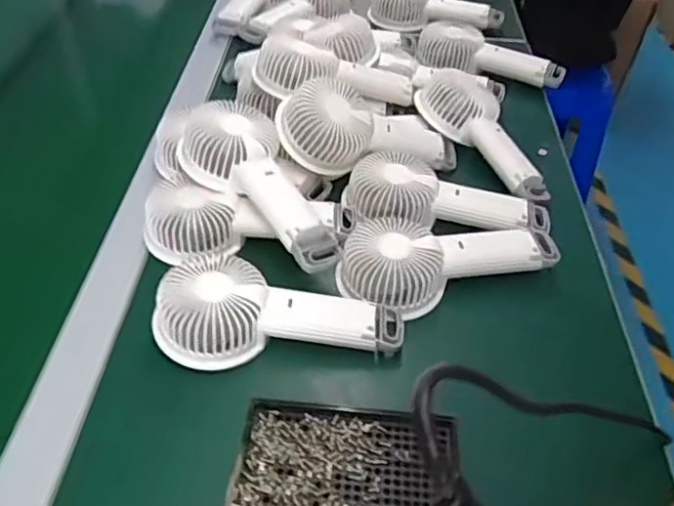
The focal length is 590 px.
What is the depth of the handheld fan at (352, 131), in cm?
57.8
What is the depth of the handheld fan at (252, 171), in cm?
50.3
